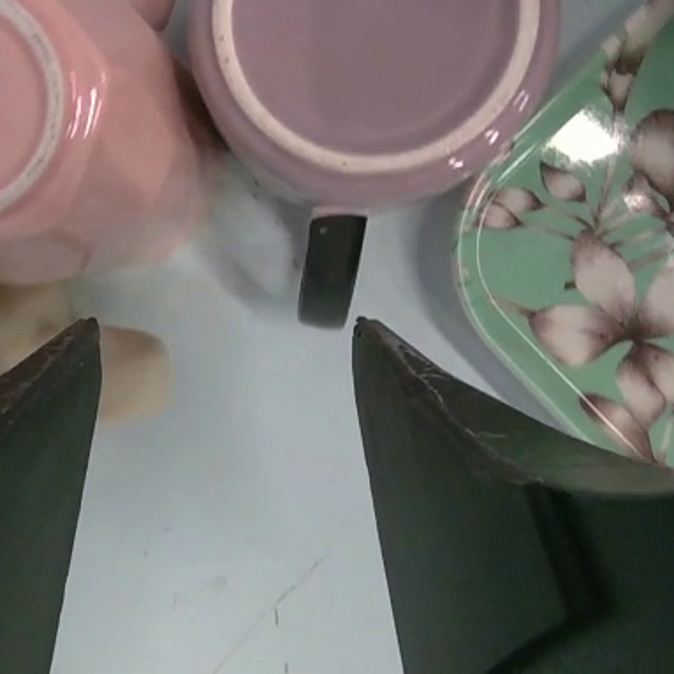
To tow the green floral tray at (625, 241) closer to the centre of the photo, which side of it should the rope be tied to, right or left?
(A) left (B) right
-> A
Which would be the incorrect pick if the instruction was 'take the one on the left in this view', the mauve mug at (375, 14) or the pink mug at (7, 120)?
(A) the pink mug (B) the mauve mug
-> B
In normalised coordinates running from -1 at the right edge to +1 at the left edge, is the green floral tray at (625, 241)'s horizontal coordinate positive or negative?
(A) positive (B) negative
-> B
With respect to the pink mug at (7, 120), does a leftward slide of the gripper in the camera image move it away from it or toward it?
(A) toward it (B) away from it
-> A
